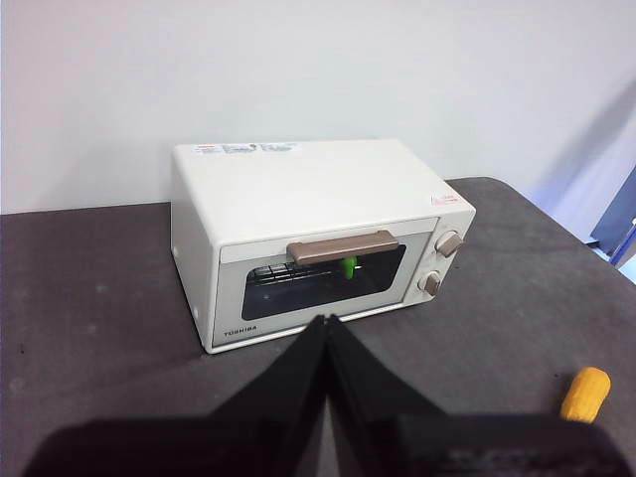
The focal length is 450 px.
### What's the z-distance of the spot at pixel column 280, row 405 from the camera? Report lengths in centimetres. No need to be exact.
Approx. 8 centimetres

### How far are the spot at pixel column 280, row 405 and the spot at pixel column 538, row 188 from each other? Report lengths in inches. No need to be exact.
Approx. 56 inches

